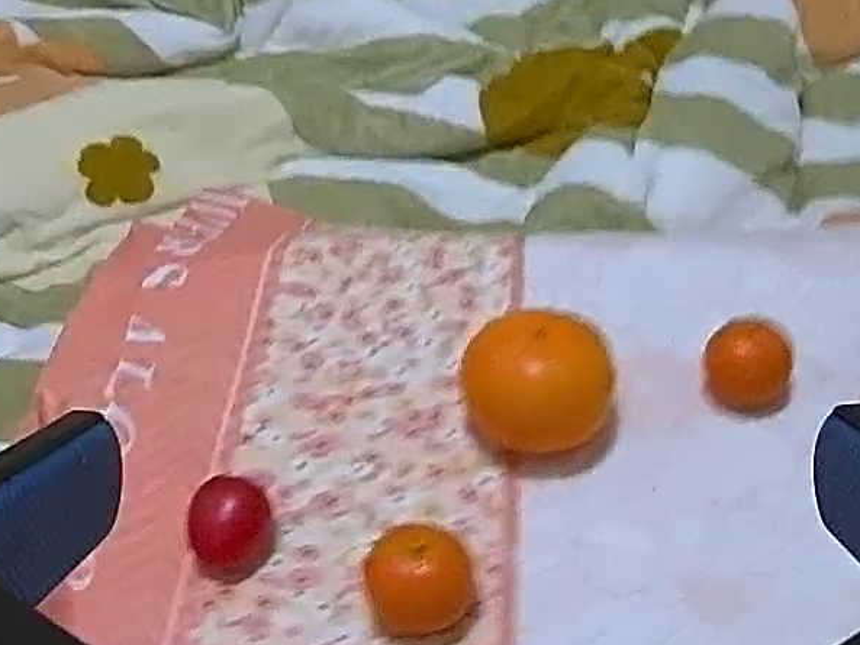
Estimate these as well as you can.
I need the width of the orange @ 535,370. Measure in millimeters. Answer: ~56 millimeters
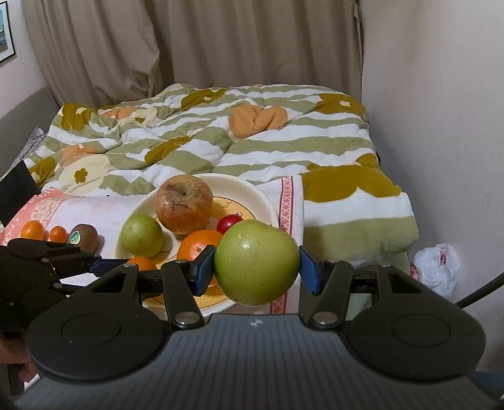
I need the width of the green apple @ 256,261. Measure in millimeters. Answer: ~45 millimeters
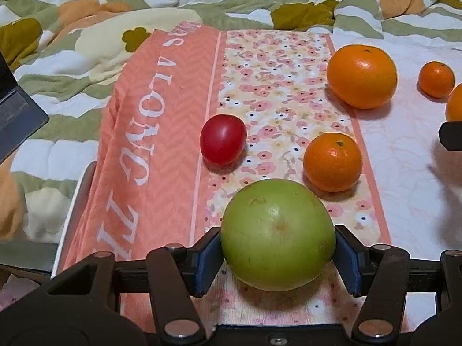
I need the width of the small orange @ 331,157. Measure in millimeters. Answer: ~36 millimeters
